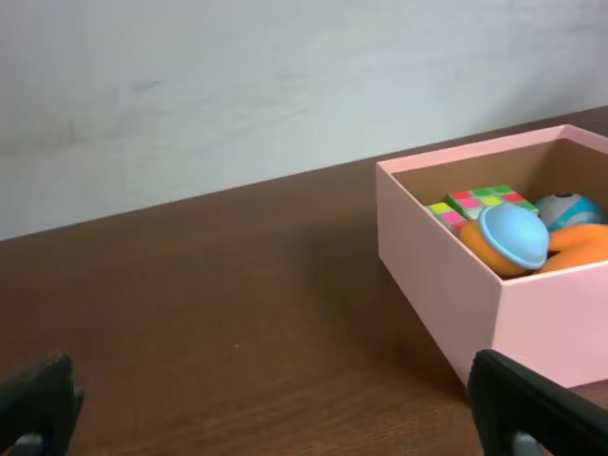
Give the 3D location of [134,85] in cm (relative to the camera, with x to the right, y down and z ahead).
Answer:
(-22.3, -18.7, 52.5)

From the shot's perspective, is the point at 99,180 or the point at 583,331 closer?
the point at 583,331

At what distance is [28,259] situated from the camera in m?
0.512

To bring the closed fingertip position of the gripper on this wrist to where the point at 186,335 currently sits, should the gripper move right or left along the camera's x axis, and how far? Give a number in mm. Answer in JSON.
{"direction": "left", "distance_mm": 98}

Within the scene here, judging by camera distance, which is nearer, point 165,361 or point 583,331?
point 583,331

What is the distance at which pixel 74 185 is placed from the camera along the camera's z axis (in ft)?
1.844

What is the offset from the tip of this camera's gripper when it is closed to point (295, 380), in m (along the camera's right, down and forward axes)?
(0.000, 0.080, 0.213)

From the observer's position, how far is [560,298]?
0.769 ft

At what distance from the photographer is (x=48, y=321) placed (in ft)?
1.305

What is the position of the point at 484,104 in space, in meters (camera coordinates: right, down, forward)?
(0.286, -0.197, 0.672)

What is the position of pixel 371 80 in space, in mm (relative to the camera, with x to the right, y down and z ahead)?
(97, -215, 606)

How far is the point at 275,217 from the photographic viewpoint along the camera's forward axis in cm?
53.2

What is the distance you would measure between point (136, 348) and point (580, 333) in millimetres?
332

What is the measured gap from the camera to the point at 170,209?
58.9 cm

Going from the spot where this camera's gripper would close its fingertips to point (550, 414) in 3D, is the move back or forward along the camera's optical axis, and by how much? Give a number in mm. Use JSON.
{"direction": "back", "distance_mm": 24}

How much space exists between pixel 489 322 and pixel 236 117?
44.6cm

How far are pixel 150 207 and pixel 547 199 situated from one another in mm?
503

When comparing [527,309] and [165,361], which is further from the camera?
[165,361]

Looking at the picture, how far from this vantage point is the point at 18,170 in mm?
533

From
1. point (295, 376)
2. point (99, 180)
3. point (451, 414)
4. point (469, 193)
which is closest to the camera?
point (451, 414)

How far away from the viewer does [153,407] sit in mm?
299

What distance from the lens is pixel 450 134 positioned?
2.236 ft

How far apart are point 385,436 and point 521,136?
0.971 feet

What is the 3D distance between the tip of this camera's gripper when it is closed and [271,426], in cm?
20.9

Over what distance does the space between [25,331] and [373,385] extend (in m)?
0.338

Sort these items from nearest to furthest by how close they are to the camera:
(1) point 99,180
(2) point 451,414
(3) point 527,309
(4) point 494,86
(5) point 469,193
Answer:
(3) point 527,309 → (2) point 451,414 → (5) point 469,193 → (1) point 99,180 → (4) point 494,86

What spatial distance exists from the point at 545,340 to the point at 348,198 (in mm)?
332
